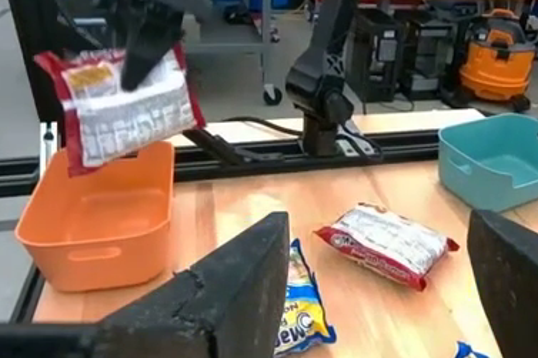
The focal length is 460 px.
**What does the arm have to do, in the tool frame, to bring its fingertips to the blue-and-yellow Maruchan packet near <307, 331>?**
left by 3.5 centimeters, down by 25.4 centimeters, forward by 24.5 centimeters

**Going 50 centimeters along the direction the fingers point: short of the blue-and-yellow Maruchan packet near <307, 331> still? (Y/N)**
N

